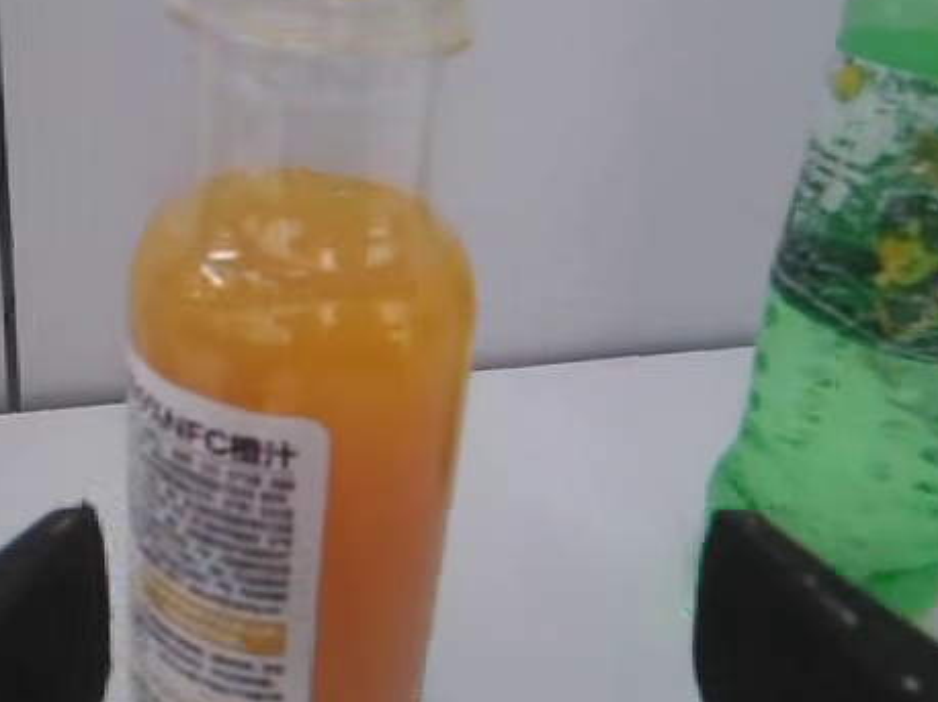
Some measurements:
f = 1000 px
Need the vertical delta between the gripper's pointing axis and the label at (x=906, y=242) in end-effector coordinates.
1.0 centimeters up.
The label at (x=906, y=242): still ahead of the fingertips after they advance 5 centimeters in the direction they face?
Yes.
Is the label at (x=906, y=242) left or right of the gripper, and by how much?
11.2 centimeters to the right.
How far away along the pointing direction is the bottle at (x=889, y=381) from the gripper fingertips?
11.3 centimeters.
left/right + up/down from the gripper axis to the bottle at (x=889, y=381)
11.4 centimeters to the right; 2.3 centimeters down.
